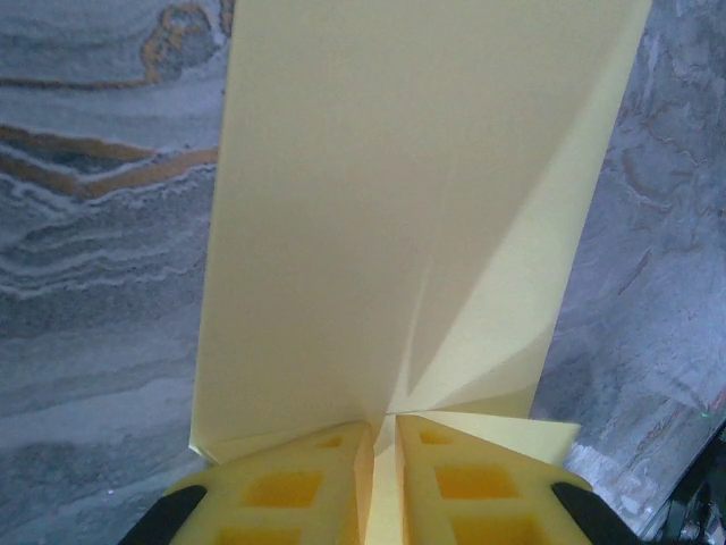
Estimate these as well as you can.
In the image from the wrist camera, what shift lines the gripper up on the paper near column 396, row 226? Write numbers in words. zero inches right, two inches up
